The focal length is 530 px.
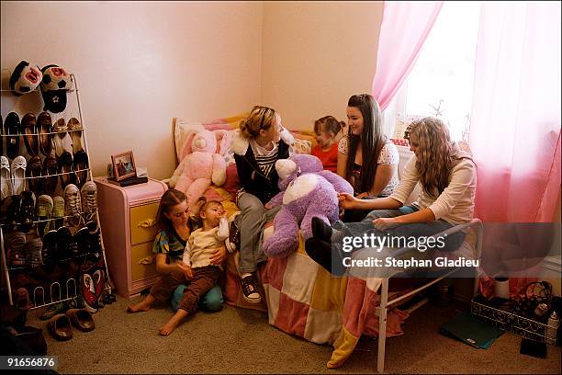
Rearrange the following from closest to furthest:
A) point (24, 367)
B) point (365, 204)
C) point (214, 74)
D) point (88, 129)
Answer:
1. point (24, 367)
2. point (365, 204)
3. point (88, 129)
4. point (214, 74)

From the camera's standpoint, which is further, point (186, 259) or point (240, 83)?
point (240, 83)

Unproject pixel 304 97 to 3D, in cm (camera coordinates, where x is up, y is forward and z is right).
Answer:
(60, 355, 16)

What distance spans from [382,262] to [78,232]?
60.9 inches

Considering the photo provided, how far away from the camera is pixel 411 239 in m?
2.36

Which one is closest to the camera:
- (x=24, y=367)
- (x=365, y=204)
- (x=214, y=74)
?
(x=24, y=367)

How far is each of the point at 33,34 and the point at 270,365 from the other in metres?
1.99

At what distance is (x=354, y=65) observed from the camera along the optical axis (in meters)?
3.18

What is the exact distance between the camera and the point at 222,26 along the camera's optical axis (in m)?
3.52

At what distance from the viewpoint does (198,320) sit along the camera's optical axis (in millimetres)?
2645

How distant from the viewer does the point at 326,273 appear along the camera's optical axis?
7.80 ft

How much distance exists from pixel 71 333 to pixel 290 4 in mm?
2392

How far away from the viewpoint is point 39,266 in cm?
268

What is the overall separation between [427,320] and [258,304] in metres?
0.85

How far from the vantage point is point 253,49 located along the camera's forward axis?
3748mm

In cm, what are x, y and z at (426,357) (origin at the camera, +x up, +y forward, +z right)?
(-74, 234, 64)

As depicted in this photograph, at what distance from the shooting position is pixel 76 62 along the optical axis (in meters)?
2.87

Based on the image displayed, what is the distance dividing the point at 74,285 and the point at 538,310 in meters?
2.27

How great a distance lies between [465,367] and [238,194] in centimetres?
142

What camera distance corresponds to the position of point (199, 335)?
2.51 metres

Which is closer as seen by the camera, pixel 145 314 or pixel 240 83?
pixel 145 314

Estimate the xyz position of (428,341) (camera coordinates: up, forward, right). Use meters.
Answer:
(-0.71, 2.47, 0.68)

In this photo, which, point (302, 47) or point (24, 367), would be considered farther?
point (302, 47)
